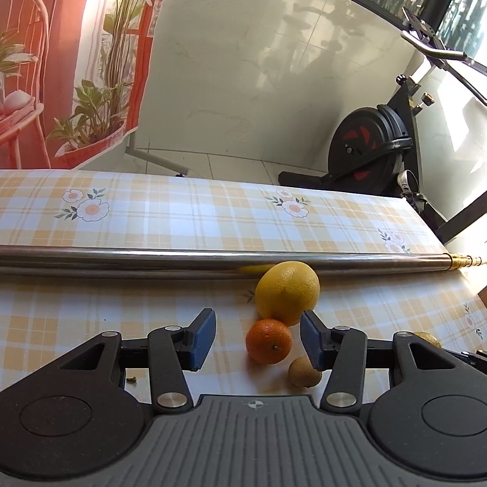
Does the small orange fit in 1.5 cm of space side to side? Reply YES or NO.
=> NO
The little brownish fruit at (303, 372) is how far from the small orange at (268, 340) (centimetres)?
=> 3.9 cm
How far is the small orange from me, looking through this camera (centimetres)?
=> 21.4 cm
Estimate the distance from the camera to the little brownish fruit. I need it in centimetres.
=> 21.3 cm
